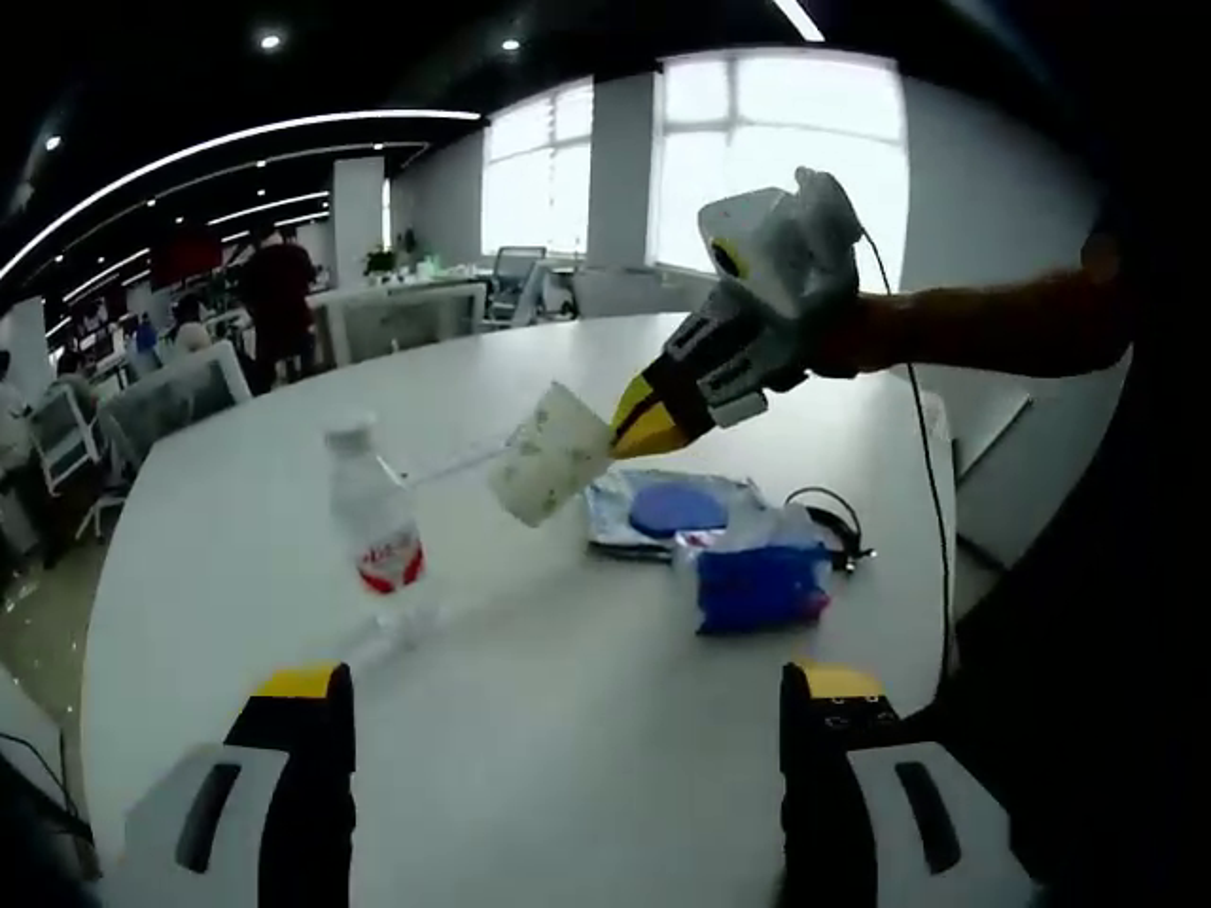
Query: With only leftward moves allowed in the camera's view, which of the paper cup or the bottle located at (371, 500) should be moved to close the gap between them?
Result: The paper cup
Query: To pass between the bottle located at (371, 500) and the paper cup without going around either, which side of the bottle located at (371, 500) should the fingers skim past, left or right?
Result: Right
